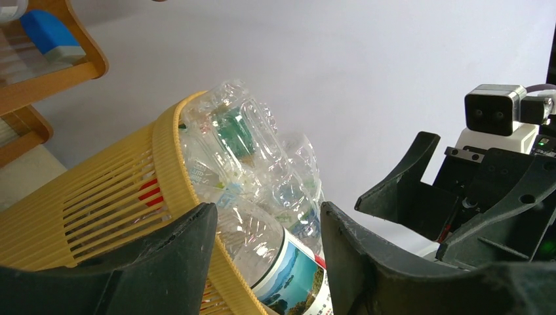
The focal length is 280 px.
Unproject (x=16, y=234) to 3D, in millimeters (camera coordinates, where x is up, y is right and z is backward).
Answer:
(-54, -194, -204)

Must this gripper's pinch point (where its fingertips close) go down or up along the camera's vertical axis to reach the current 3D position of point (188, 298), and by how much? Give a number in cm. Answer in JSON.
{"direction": "down", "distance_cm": 2.6}

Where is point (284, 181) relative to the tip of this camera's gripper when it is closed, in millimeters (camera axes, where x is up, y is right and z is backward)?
(5, 9, -111)

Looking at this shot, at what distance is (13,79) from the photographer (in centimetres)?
25.3

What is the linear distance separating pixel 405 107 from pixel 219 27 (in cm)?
37.7

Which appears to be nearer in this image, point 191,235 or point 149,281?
point 149,281

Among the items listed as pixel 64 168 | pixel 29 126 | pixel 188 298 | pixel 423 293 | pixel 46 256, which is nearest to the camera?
pixel 423 293

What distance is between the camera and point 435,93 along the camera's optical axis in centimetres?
56.0

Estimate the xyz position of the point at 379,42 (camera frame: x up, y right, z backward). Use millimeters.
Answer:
(203, 168, -482)

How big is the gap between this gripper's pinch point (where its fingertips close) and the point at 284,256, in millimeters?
74

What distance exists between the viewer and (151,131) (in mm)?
199

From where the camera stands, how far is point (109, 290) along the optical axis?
0.178 ft

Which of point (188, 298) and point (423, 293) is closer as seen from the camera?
point (423, 293)

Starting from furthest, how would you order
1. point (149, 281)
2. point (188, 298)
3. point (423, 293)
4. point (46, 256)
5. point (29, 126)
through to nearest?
point (29, 126) → point (46, 256) → point (188, 298) → point (149, 281) → point (423, 293)

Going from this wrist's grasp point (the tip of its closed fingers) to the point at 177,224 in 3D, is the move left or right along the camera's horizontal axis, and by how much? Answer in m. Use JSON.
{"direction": "left", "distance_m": 0.032}

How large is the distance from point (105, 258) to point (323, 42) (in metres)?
0.460

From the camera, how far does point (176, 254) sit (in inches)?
3.49

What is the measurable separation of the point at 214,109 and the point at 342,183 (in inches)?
17.01

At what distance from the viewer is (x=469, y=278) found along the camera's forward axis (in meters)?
0.038

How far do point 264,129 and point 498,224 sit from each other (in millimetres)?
191

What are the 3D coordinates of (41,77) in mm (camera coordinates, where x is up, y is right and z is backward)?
(83, -240, -278)

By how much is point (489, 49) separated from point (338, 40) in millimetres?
323

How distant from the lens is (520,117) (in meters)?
0.244

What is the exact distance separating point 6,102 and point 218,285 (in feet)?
0.775

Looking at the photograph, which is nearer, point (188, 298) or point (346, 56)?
point (188, 298)

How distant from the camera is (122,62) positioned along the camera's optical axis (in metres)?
0.430

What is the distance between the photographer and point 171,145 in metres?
0.178
